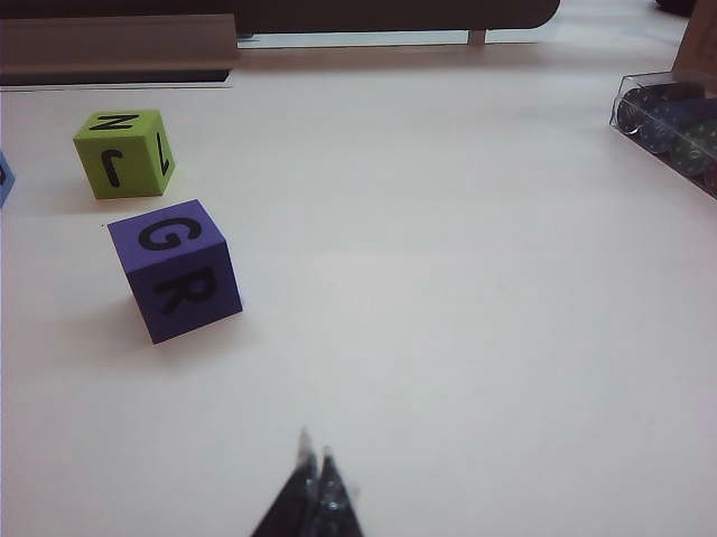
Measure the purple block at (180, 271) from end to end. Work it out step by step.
Physical size ≈ 6.9 cm
Edge pixels: (157, 210), (201, 326)
Size in the image = √((201 - 157)² + (326 - 210)²) = 124 px
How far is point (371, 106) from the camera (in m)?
0.532
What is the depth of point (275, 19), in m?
0.673
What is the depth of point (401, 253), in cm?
33.2
